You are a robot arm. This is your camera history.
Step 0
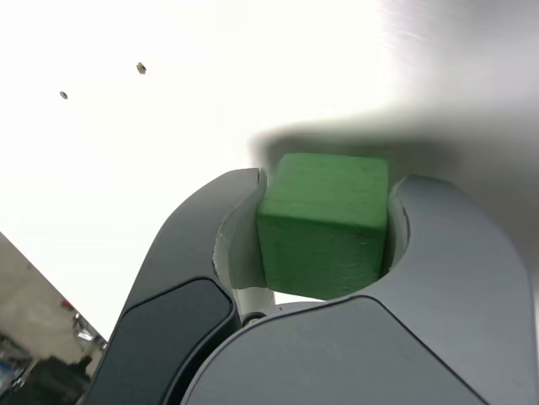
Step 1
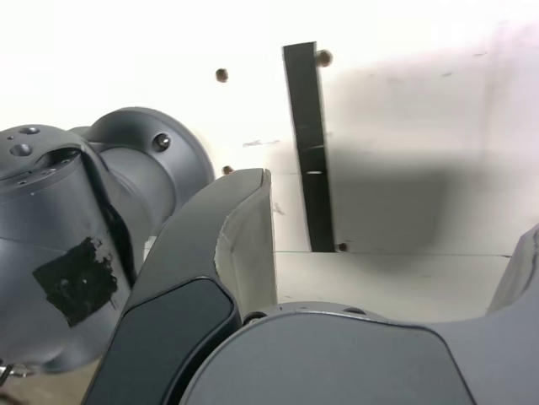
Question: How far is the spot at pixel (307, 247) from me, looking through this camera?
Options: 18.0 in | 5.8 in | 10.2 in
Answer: 10.2 in

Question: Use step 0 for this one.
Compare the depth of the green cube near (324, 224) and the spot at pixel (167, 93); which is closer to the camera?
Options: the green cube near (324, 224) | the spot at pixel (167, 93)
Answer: the green cube near (324, 224)

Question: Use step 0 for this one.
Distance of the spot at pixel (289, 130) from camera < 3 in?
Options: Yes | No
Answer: No

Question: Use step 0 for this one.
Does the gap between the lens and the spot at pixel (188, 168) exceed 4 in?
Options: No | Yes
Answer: Yes

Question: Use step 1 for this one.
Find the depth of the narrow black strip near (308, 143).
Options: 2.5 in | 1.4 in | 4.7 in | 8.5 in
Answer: 8.5 in

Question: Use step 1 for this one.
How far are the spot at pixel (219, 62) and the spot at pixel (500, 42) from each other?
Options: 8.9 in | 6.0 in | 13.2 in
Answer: 6.0 in

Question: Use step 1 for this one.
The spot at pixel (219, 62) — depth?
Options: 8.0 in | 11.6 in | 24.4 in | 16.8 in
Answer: 8.0 in

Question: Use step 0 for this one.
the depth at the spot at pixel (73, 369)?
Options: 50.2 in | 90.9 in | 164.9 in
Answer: 90.9 in

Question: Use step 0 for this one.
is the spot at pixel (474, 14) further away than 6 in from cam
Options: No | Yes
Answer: No

